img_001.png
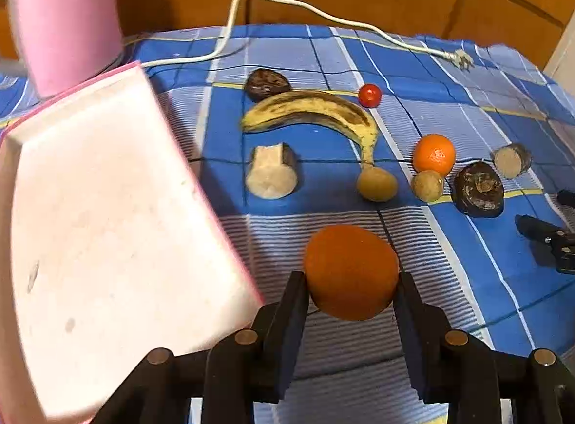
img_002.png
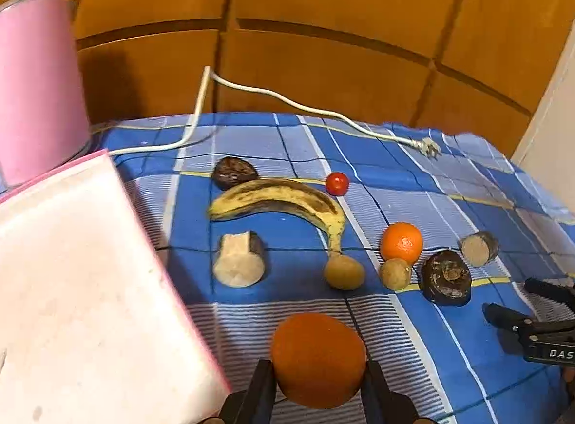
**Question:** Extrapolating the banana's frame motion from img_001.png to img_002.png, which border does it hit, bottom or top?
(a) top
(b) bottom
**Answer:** b

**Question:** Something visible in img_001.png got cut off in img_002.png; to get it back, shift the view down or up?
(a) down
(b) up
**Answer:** a

